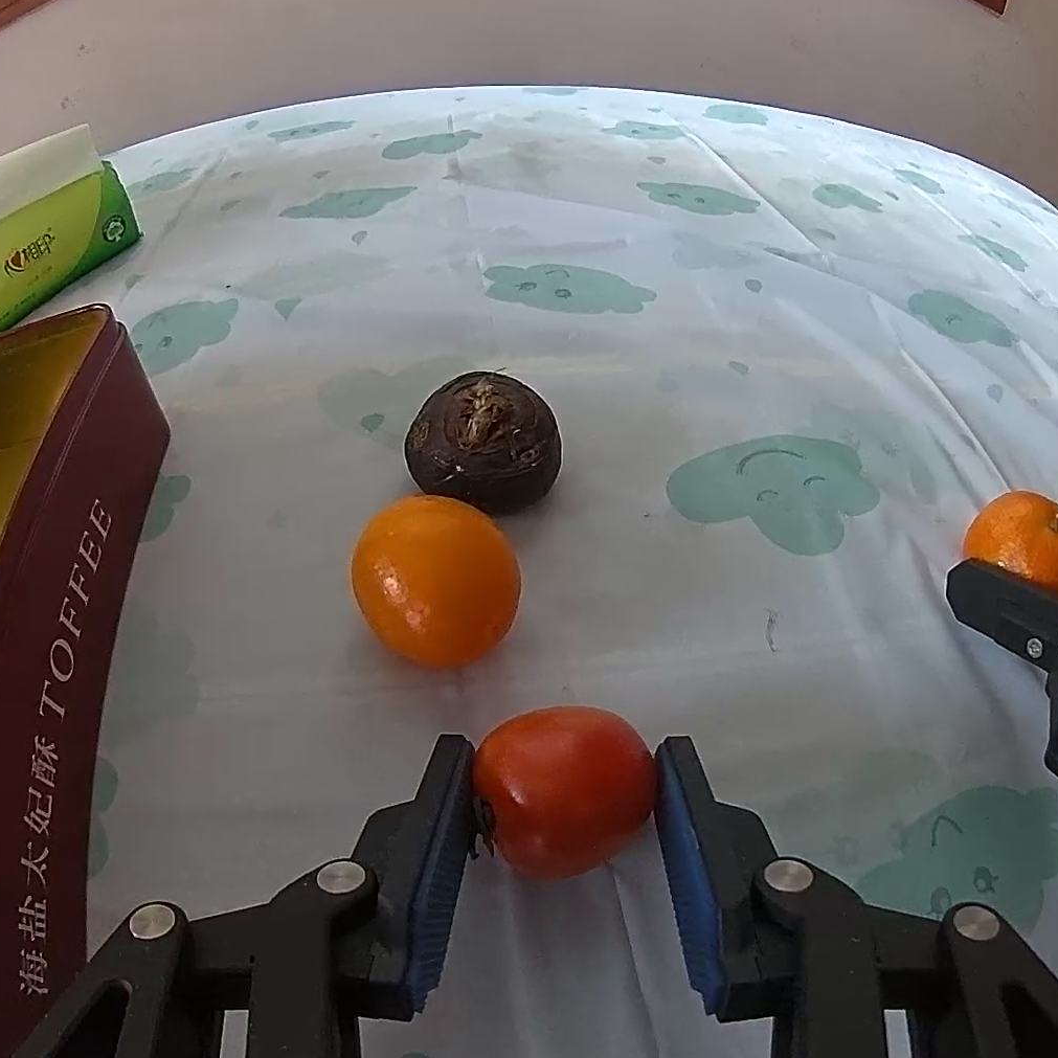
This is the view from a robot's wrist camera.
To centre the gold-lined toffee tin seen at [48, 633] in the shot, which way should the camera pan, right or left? left
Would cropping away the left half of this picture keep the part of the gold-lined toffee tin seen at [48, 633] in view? no
